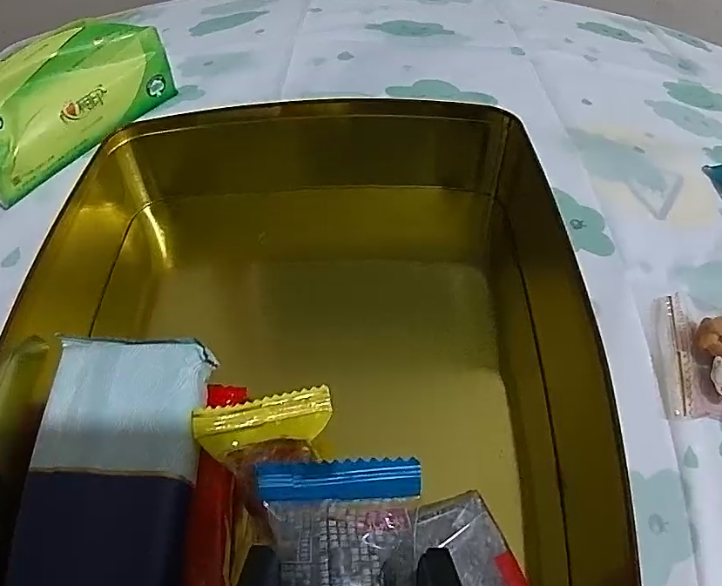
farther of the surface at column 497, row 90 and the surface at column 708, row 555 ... surface at column 497, row 90
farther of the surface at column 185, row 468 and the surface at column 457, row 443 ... surface at column 457, row 443
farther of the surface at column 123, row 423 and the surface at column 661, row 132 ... surface at column 661, row 132
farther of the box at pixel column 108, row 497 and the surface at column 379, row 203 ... surface at column 379, row 203
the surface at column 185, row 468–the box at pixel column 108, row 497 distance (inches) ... 0.9
